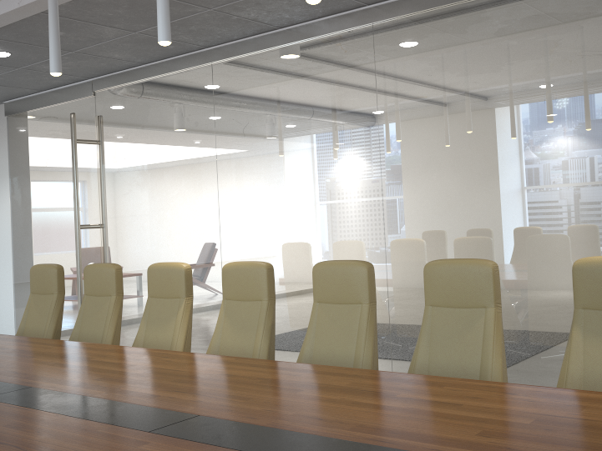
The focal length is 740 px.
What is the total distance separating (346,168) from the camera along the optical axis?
21.7 feet

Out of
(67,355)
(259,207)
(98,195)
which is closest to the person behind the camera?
(67,355)

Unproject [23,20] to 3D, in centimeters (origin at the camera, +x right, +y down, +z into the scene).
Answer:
(-237, -176, 633)

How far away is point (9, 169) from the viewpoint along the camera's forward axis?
1015 cm

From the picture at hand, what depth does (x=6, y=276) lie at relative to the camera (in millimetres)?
10338

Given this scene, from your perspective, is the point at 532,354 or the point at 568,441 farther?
the point at 532,354

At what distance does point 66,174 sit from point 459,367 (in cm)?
673

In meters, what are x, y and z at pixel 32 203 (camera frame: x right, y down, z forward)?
(-3.53, -0.29, 9.83)

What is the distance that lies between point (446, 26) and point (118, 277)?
3315 millimetres

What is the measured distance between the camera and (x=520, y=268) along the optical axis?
5.62 m

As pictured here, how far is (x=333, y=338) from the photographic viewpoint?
14.7 ft

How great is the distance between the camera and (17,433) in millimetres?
2915

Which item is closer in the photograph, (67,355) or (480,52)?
(67,355)

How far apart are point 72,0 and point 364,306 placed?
3465 mm

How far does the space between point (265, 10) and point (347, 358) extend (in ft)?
11.0

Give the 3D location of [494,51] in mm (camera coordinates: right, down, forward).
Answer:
(1509, -1359, 5679)

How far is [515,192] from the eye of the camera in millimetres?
5622

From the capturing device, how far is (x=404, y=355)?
6305mm

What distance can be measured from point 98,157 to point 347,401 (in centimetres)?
653

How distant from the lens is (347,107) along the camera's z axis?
21.6 ft

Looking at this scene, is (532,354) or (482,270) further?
(532,354)

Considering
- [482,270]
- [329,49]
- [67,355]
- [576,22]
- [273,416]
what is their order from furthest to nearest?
1. [329,49]
2. [576,22]
3. [67,355]
4. [482,270]
5. [273,416]

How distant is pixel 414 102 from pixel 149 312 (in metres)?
2.73
